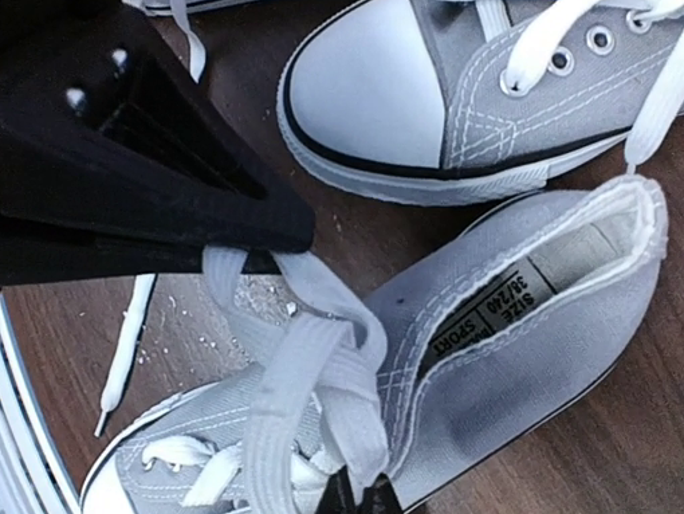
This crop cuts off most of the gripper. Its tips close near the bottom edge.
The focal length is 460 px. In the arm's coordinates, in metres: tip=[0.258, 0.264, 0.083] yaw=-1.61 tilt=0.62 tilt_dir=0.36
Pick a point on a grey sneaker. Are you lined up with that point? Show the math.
Grey sneaker: at (472, 82)
Going straight down, the gripper lands at: (413, 422)
Error right in the image ≈ 0.029 m
Error up in the image ≈ 0.104 m
Image right, in the arm's axes = (cos(yaw), sin(yaw)) = (cos(-1.61), sin(-1.61)) = (-0.039, -0.999)
Image up, in the arm's axes = (-sin(yaw), cos(yaw)) = (0.999, -0.039)
Move = error right · image right + error up · image up = 0.029 · (-0.039, -0.999) + 0.104 · (0.999, -0.039) = (0.103, -0.033) m
Target = tip + move = (0.258, 0.264) + (0.103, -0.033) = (0.361, 0.231) m
Distance to move = √(0.103² + (-0.033)²) = 0.108 m
Lined up (within 0.02 m)? 0.108 ≥ 0.02, so no
